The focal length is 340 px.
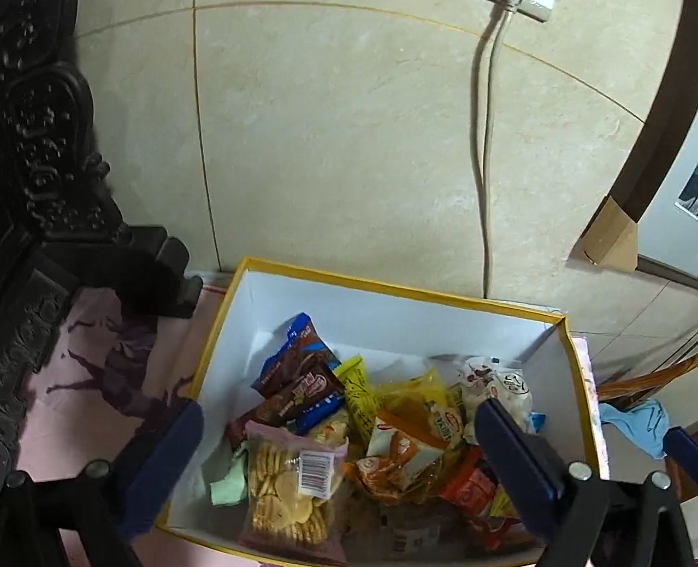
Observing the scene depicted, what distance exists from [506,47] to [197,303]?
1.421ft

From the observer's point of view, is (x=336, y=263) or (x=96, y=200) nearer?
(x=96, y=200)

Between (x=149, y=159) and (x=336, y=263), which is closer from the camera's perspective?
(x=149, y=159)

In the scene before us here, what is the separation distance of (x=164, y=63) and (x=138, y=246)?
181mm

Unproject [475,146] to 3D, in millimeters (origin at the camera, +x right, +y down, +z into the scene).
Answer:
(125, -137, 297)

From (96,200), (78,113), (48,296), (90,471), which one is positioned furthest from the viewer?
(48,296)

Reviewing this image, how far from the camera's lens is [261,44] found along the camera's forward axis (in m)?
0.224

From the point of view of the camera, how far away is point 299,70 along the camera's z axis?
245mm

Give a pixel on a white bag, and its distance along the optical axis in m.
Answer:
(496,383), 0.274 m

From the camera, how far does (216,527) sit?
0.699 ft

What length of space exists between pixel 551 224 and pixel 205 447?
1.447 feet

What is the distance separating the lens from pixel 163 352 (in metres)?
0.332

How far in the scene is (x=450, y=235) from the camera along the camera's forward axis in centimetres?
38.6

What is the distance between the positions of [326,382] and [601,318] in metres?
0.561

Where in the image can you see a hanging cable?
(490, 137)

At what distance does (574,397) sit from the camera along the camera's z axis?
0.245 m

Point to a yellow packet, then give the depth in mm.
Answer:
(414, 400), 258 mm

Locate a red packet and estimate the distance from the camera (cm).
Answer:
(474, 487), 21.5 cm

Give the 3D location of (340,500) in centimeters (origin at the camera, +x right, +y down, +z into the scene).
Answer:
(-0.5, 14.9, 19.7)

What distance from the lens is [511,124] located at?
0.901 ft

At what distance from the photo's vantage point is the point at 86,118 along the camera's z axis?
0.183m
